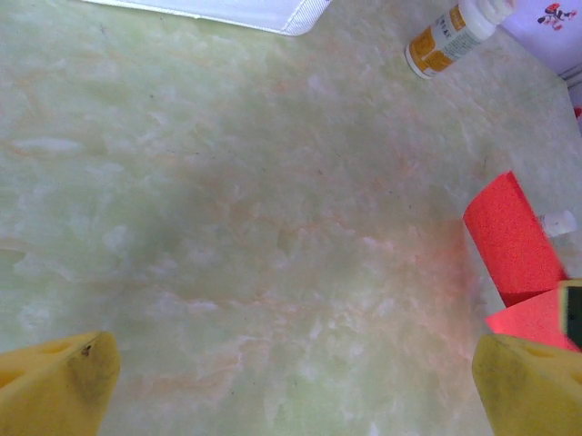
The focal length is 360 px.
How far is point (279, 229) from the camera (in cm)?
25.9
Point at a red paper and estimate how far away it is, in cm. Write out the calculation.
Location: (520, 258)
Edges: (483, 190), (538, 293)
Span in the image = √((538 − 483)² + (293 − 190)²) = 117 px
Physical span ≈ 9.9 cm
Distance from the camera = focal length × physical span ÷ span in the image = 360 × 9.9 ÷ 117 = 30.5 cm
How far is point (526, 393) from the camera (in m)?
0.07
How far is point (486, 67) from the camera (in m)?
0.54
